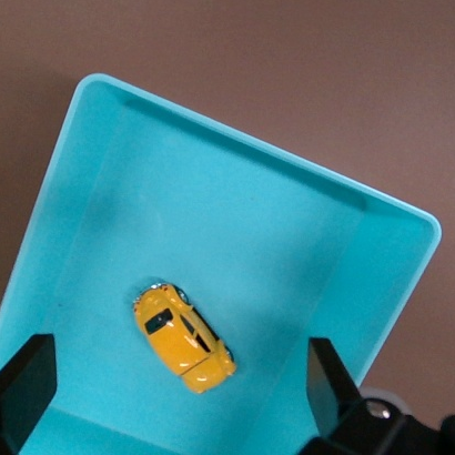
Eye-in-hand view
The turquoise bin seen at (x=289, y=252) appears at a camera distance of 37.3cm.
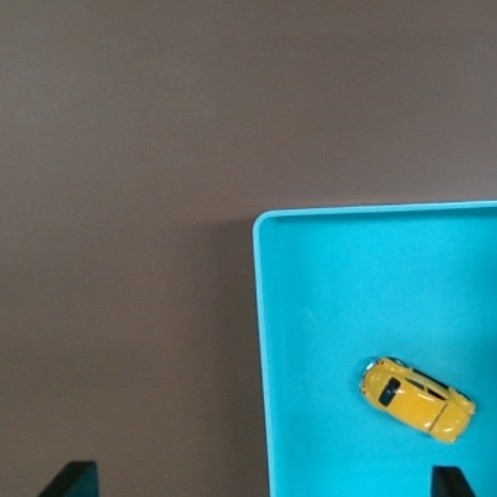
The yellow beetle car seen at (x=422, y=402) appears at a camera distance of 49.9cm.
